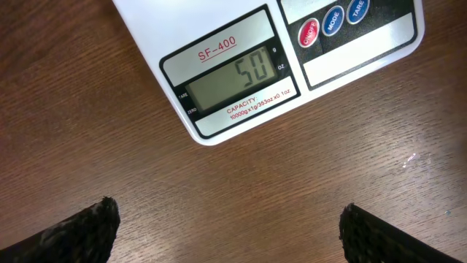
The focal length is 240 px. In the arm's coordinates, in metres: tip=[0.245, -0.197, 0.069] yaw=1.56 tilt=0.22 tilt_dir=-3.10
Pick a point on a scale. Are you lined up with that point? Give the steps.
Scale: pixel (246, 57)
Spot straight below the gripper: (234, 152)
Gap right in the picture ≈ 0.006 m
Gap up in the picture ≈ 0.065 m
Picture right, in the arm's axes = (cos(yaw), sin(yaw)) = (cos(1.56), sin(1.56)) = (0.011, 1.000)
Picture up, in the arm's axes = (-sin(yaw), cos(yaw)) = (-1.000, 0.011)
Move = gap right * picture right + gap up * picture up = 0.006 * (0.011, 1.000) + 0.065 * (-1.000, 0.011) = (-0.065, 0.007) m
Target = tip + move = (0.245, -0.197) + (-0.065, 0.007) = (0.180, -0.190) m
Length of the move = sqrt((-0.065)^2 + 0.007^2) = 0.065 m
Lined up (within 0.02 m)? 0.065 >= 0.02, so no
